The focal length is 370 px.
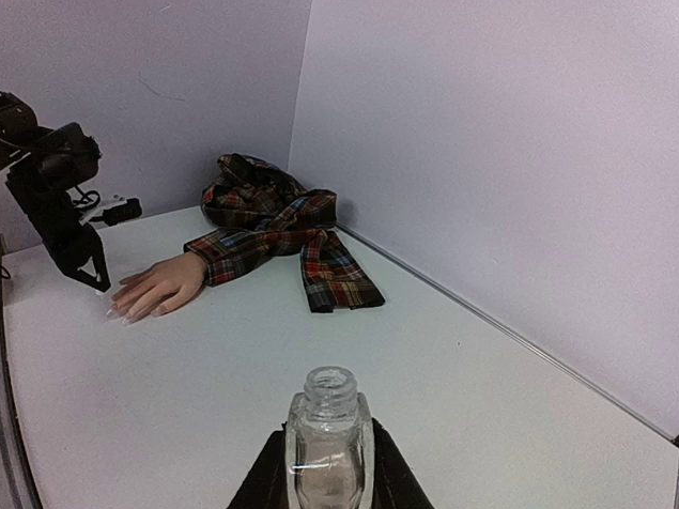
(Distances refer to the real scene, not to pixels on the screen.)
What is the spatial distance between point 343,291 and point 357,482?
21.34 inches

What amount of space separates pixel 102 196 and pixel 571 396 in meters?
0.96

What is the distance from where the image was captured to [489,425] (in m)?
0.43

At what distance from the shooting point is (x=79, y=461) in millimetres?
278

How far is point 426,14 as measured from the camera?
0.60 meters

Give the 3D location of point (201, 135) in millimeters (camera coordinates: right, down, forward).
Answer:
(-315, -273, 774)

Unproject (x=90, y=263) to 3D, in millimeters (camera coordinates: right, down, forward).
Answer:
(-356, 13, 445)

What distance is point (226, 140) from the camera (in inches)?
32.58

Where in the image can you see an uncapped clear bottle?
(327, 419)

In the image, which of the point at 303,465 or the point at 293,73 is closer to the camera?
the point at 303,465

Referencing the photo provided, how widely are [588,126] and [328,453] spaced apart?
23.96 inches

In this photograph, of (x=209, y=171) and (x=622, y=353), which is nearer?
(x=622, y=353)

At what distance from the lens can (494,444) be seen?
0.40 meters

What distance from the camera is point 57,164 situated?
308 mm

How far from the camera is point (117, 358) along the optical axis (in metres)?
0.41

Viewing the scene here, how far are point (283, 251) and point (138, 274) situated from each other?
0.28 metres

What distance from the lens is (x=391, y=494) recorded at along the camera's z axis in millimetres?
65

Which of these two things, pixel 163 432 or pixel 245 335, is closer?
pixel 163 432
